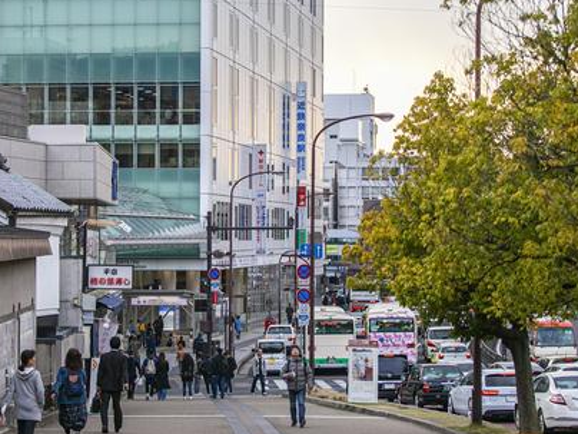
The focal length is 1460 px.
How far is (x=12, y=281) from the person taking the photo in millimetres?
27094

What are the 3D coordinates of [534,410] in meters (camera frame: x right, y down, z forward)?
(4.45, 3.50, 26.46)

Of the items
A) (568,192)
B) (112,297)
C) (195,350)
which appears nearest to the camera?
(568,192)

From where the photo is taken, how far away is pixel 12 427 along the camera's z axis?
2460cm

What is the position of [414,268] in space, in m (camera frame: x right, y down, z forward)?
(2.23, 0.92, 25.97)

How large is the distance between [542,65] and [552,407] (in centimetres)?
1281

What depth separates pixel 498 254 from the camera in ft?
73.5

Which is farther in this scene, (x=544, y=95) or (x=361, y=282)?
(x=361, y=282)

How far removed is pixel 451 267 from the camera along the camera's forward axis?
78.5 feet

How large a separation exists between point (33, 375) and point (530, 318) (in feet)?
32.1

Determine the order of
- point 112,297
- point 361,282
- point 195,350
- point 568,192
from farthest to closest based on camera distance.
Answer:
point 195,350 → point 112,297 → point 361,282 → point 568,192

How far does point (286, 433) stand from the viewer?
83.0ft

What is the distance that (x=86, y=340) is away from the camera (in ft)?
140

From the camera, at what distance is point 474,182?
23.3 m

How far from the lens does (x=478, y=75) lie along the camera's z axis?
82.4 ft

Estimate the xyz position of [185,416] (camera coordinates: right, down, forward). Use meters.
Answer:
(-2.22, 4.26, 31.26)

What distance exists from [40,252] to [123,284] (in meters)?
16.7

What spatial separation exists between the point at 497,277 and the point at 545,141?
5.58 m

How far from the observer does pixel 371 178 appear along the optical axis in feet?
104

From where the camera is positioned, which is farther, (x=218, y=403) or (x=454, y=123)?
(x=218, y=403)

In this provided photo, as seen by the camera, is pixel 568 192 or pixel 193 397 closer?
pixel 568 192

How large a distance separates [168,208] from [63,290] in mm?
35230

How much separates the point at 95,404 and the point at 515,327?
30.5 feet
